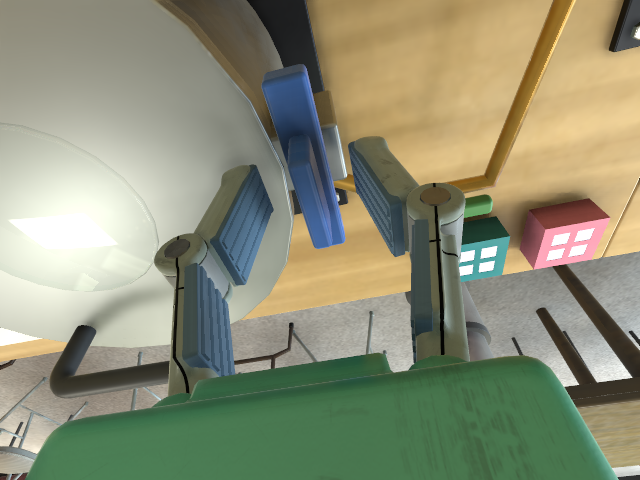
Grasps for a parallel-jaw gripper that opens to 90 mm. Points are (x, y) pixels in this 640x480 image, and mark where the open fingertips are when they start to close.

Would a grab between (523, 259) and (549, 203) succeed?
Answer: Yes

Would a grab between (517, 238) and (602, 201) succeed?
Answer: Yes

